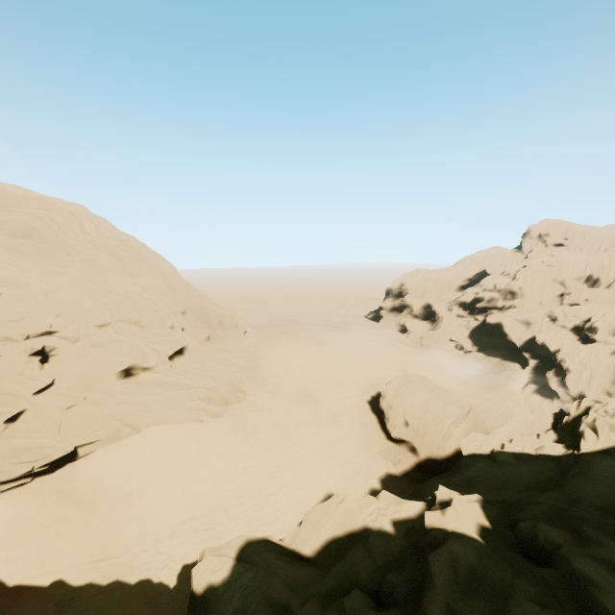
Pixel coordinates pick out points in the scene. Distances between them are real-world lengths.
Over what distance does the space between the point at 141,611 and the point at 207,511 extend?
593 centimetres

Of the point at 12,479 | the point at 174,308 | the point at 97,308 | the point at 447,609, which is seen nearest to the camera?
the point at 447,609

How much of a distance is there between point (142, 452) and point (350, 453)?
52.9 ft

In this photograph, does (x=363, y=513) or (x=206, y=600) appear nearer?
(x=206, y=600)

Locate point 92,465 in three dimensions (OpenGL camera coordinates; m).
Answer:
(-13.40, -9.86, -19.19)

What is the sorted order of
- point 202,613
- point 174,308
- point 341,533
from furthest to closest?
1. point 174,308
2. point 341,533
3. point 202,613

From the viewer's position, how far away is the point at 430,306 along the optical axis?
7394 cm

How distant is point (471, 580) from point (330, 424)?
24.8m

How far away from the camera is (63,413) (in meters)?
19.2

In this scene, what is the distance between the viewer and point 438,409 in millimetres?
28109

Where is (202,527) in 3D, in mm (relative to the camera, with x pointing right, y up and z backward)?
(-6576, -13723, -19219)

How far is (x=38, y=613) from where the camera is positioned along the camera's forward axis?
13.5 metres

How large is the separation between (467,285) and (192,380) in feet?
231

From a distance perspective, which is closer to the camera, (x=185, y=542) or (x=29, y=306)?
(x=185, y=542)

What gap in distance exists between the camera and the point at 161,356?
2589 centimetres

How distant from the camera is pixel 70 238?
28.0 meters

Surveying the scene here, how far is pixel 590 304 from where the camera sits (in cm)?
4531

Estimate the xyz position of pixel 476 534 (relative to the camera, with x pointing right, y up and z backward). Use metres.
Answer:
(3.37, -4.55, -6.15)

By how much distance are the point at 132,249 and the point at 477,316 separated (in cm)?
6118

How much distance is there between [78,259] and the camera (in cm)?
2614

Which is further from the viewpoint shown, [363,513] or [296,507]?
[296,507]

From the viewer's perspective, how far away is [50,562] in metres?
15.2

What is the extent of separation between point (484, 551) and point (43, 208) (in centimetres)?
3668
